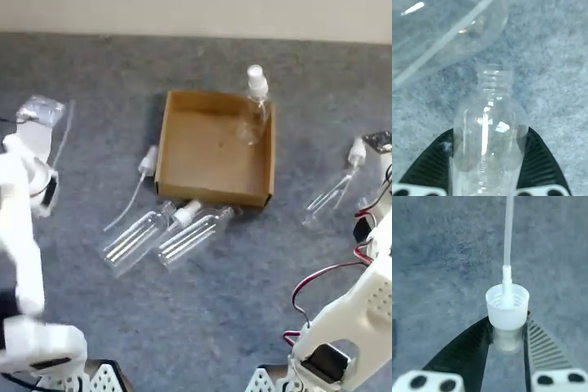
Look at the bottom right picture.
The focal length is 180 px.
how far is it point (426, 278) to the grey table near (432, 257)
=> 2.2 cm.
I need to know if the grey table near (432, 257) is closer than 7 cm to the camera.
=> No.
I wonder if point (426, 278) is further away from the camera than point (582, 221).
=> Yes.
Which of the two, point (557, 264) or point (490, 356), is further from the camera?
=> Point (490, 356).
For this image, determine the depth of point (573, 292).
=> 16.2 cm.
